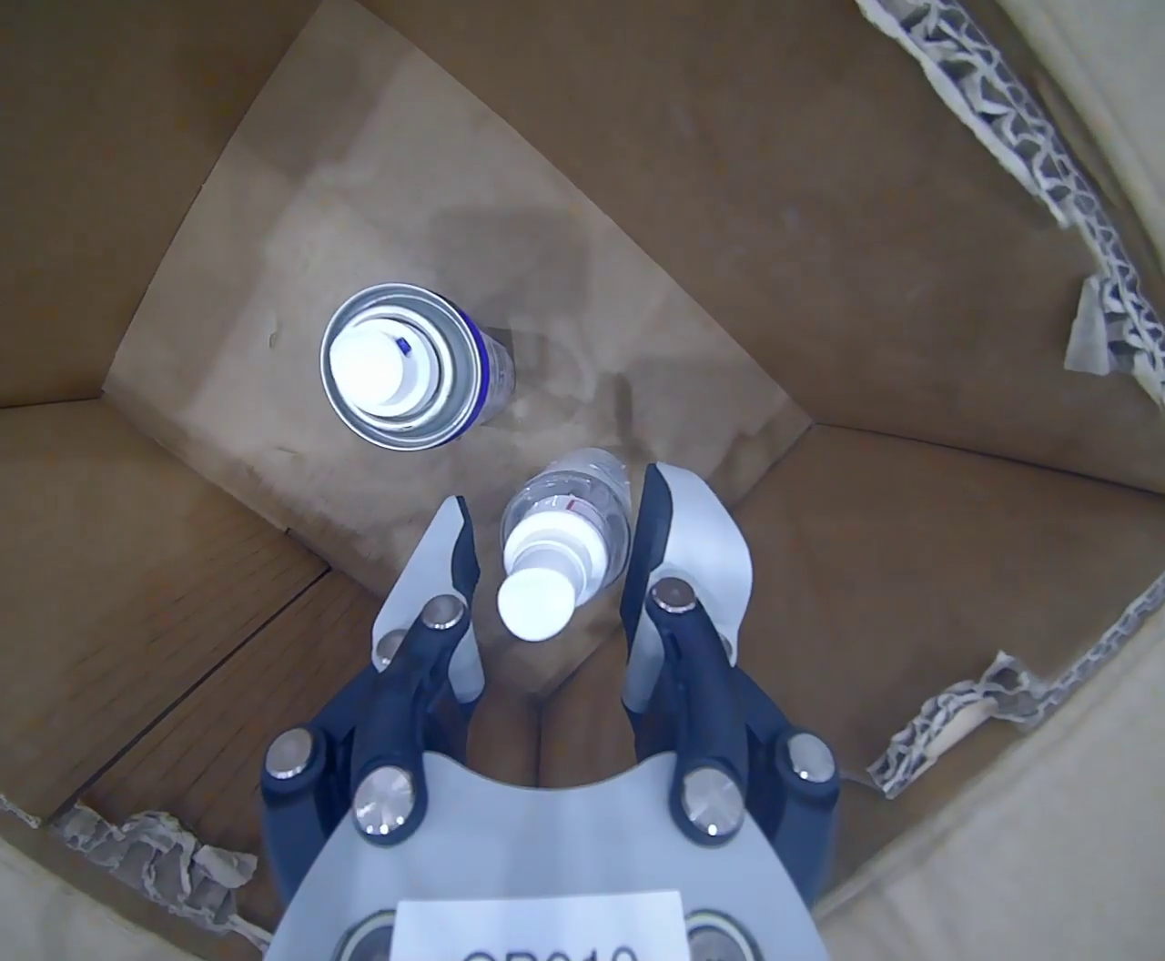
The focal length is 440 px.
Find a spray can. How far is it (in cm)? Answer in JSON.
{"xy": [410, 371], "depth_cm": 10.6}
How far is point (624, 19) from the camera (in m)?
0.088
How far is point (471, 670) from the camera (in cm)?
9.0
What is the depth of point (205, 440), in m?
0.219
